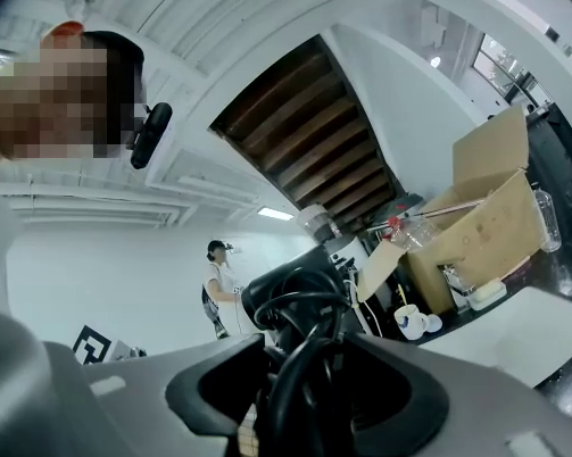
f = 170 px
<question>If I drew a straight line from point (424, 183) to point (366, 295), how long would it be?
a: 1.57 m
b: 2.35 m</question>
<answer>a</answer>
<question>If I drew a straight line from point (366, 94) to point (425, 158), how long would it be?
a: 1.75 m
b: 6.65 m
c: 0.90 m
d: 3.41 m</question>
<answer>c</answer>
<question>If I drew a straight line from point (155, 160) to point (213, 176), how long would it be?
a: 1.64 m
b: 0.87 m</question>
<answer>b</answer>
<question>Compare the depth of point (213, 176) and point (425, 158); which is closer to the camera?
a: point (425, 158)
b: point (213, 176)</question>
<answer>a</answer>
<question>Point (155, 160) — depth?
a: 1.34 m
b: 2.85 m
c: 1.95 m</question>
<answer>a</answer>
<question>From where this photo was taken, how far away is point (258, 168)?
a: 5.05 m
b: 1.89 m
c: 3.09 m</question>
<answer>b</answer>
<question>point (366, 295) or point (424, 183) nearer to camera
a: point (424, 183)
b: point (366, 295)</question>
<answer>b</answer>
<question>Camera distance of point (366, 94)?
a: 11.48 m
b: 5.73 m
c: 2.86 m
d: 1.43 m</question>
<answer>d</answer>
